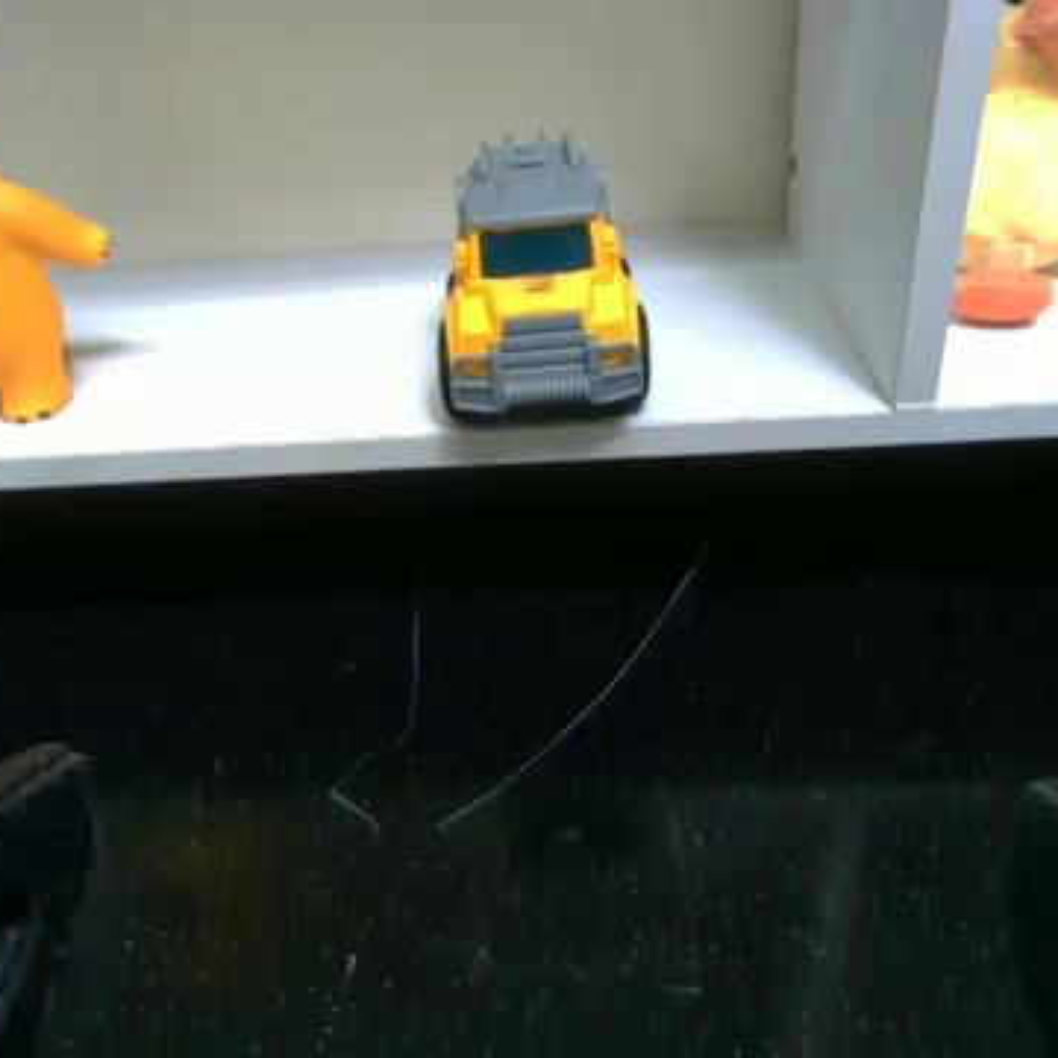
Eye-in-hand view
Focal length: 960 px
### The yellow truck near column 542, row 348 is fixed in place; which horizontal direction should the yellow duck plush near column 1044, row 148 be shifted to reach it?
left

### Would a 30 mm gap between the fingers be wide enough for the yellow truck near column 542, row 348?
No

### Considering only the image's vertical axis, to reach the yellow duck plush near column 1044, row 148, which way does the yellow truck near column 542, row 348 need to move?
up

